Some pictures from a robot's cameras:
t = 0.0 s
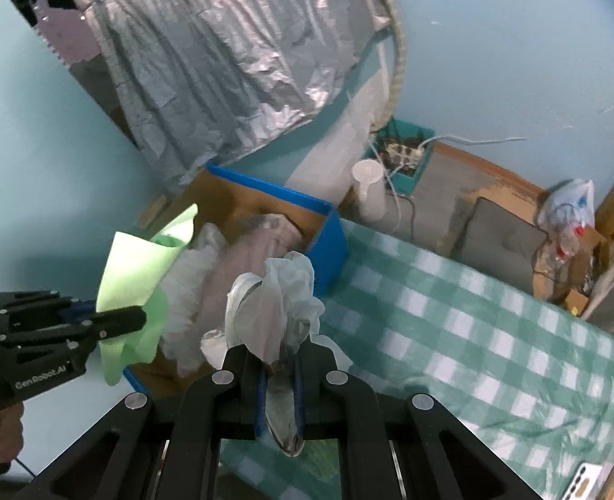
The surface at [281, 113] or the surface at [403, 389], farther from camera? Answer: surface at [281, 113]
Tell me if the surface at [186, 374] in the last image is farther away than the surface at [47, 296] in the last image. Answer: yep
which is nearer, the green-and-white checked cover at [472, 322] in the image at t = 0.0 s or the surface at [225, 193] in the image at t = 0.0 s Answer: green-and-white checked cover at [472, 322] in the image at t = 0.0 s
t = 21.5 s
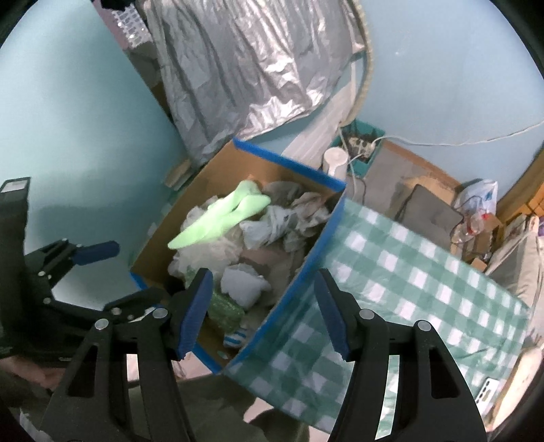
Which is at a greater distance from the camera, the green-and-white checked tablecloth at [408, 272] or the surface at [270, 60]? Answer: surface at [270, 60]
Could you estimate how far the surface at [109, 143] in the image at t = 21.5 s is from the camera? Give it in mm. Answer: 307
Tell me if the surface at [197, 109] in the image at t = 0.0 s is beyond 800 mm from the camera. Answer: nope
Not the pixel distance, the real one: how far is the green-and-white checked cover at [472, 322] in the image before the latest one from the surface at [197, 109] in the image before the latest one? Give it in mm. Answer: 556
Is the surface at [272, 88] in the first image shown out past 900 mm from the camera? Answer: nope
